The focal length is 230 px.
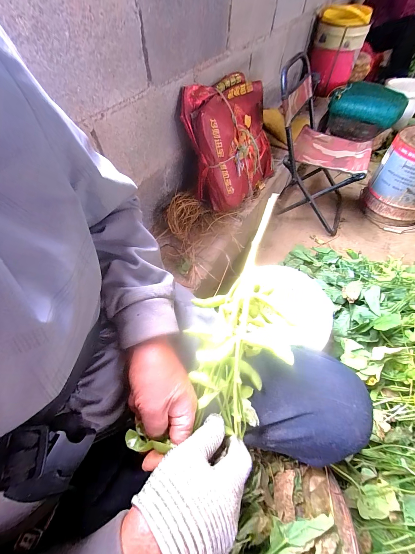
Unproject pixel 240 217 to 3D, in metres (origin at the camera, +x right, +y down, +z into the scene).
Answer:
(0.124, -0.228, 0.859)

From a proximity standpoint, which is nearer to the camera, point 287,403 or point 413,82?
point 287,403

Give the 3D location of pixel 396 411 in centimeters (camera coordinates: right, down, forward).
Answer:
(47.4, 33.6, 56.7)

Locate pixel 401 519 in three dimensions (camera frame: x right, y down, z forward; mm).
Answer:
(444, 552, 520)

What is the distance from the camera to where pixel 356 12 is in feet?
4.709

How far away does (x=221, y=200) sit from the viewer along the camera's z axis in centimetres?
80.6

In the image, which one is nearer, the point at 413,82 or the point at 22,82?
the point at 22,82

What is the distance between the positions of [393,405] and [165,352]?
0.669m

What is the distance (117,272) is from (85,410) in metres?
0.141

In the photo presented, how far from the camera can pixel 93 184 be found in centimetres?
21.8

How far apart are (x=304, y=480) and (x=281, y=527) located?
3.02 inches

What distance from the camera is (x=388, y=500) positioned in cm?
50.6

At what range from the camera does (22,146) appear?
15.7 cm

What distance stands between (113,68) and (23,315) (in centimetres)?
58.5

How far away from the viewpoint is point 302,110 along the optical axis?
1.513 metres

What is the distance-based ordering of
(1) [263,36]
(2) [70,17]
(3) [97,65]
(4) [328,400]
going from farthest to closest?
(1) [263,36], (3) [97,65], (2) [70,17], (4) [328,400]

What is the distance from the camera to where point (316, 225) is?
1.109 meters

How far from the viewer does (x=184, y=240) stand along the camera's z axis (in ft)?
2.467

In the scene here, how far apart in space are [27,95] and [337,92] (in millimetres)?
1862

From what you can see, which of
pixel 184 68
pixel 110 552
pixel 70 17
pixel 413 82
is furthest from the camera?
pixel 413 82

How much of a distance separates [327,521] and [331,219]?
3.782 feet

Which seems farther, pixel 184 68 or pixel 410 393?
pixel 184 68

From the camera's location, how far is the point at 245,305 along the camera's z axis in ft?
0.819
